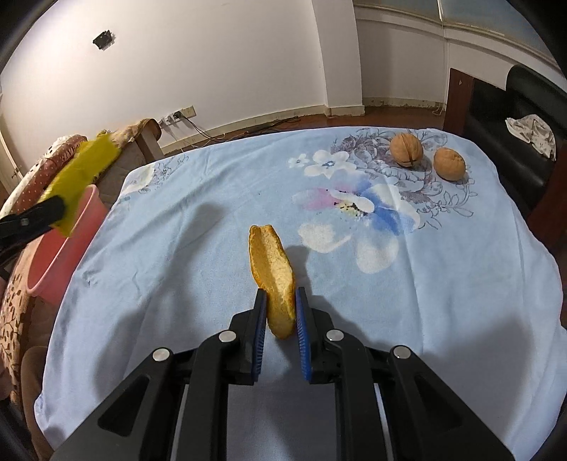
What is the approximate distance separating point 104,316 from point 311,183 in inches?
9.44

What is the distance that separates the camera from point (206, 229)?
0.622ft

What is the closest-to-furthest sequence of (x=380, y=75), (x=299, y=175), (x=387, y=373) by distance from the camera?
(x=387, y=373), (x=299, y=175), (x=380, y=75)

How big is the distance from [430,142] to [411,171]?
0.06 metres

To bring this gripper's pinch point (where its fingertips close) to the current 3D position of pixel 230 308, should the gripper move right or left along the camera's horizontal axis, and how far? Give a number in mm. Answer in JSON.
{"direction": "left", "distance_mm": 36}

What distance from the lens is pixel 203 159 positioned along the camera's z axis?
259 mm

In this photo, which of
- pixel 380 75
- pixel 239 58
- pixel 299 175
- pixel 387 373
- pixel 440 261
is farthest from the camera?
pixel 380 75

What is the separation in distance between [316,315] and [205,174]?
0.696 ft

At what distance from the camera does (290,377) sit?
0.10 m

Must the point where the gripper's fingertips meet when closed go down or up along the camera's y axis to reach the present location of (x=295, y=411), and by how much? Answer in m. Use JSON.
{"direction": "down", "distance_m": 0.057}

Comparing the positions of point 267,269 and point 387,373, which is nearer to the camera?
point 387,373

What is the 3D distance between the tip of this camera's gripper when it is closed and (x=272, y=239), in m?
0.04

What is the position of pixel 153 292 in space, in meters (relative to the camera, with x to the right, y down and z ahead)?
(-0.108, 0.044, 0.158)

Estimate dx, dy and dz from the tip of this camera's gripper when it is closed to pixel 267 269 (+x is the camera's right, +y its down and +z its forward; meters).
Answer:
(-0.010, -0.019, 0.002)

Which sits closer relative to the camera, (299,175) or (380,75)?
(299,175)

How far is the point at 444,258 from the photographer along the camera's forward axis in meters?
0.13

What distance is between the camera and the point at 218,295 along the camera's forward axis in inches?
5.78

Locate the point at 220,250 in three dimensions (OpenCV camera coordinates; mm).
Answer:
(-50, 8, 171)

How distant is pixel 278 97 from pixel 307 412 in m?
1.74

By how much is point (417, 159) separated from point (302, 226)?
13.8 centimetres

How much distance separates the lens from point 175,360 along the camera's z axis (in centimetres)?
6.6

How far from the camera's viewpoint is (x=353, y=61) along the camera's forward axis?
1.07m

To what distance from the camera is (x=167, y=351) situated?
0.211 ft

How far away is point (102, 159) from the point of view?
0.49 metres

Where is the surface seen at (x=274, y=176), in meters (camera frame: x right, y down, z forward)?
(-0.008, -0.065, 0.216)

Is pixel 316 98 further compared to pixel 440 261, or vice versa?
pixel 316 98

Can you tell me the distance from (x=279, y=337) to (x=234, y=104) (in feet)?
5.61
